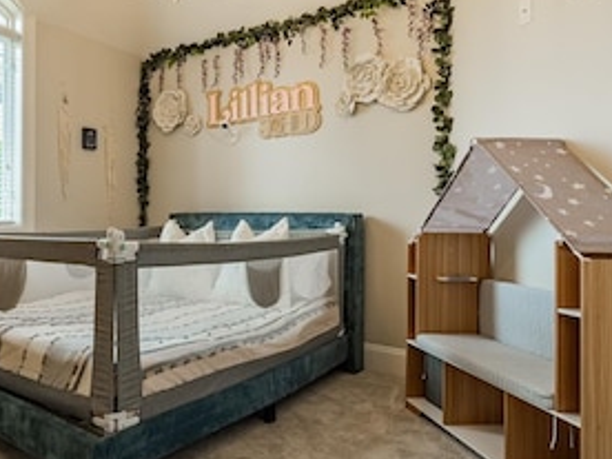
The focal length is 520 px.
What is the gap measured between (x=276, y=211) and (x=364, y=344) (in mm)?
1217

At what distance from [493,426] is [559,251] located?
1172 mm

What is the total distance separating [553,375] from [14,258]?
92.8 inches

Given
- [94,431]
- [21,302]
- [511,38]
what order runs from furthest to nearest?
[511,38] > [21,302] > [94,431]

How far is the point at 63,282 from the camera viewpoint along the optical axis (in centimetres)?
219

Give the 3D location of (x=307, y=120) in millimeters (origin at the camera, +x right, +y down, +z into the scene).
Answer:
(-52, -848, 4079)

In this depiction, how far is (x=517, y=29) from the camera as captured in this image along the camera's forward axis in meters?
2.96

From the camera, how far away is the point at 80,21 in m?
4.11

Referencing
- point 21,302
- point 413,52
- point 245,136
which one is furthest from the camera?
point 245,136

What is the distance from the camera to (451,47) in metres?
3.53

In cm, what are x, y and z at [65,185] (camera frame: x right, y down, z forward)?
(-210, -39, 413)

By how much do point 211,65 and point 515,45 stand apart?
2.48 m

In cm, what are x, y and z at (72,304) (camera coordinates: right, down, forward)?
(-109, 35, 222)

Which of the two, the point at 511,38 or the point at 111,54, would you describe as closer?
the point at 511,38

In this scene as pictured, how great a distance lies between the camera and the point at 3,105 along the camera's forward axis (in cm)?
366

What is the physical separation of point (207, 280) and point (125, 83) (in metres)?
2.78

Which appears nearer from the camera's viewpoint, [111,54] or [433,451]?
[433,451]

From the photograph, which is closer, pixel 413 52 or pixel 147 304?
pixel 147 304

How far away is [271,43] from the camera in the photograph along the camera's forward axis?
4.20m

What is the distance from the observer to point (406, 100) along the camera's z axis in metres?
3.68

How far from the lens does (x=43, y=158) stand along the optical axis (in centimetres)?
392

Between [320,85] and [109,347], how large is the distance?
9.06ft

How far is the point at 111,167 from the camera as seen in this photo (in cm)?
458
